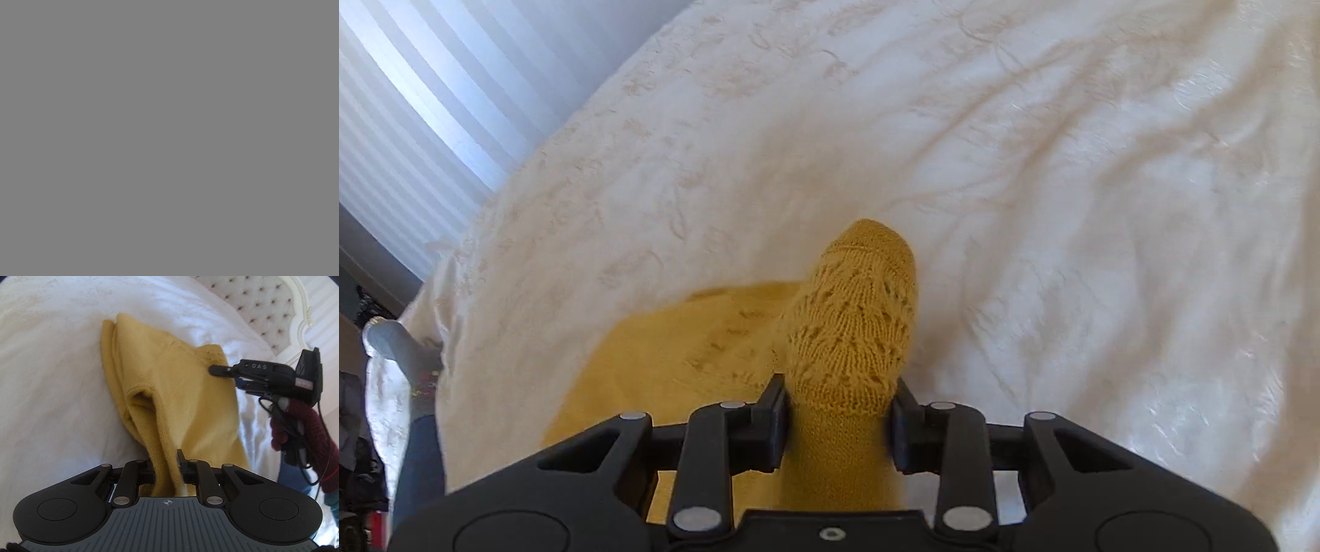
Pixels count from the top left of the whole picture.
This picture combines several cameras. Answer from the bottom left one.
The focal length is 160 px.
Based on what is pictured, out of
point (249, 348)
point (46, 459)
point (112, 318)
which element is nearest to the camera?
point (46, 459)

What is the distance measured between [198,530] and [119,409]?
123 mm

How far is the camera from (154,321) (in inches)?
9.99

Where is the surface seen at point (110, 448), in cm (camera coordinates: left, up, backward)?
(4.9, -2.6, -12.8)

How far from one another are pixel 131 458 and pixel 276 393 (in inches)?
7.72

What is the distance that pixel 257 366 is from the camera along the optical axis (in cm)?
15.6

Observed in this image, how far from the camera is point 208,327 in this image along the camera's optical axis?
1.405 feet

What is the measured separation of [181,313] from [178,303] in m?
0.065

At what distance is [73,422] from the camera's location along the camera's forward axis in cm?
11.5

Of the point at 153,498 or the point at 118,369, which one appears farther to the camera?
the point at 118,369

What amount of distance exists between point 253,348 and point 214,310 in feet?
0.976

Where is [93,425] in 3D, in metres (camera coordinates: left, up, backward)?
(0.064, -0.007, -0.126)

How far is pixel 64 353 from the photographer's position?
12.8 centimetres

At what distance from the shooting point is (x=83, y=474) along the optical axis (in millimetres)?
78

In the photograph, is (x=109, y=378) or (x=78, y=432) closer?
(x=78, y=432)

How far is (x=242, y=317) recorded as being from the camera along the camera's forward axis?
3.369 ft

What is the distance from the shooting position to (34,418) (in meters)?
0.092
